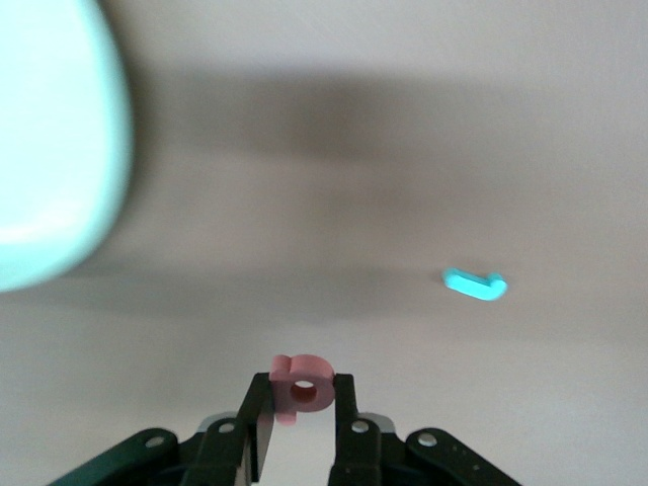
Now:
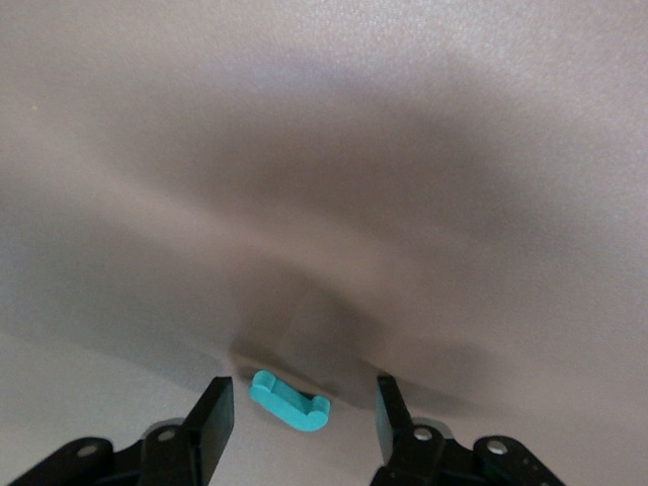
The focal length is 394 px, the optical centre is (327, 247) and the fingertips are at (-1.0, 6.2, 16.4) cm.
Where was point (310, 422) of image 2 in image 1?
[494, 290]
